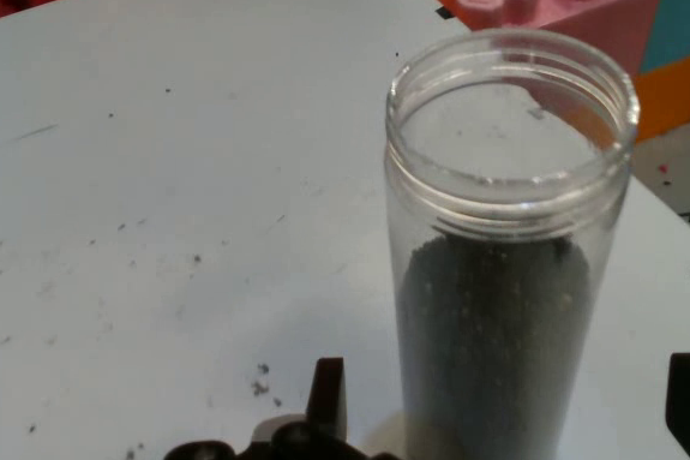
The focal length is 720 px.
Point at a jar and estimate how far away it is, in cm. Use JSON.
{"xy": [507, 264], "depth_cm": 18.6}
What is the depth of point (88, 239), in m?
0.419
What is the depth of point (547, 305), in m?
0.202
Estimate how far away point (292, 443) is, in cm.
13.1
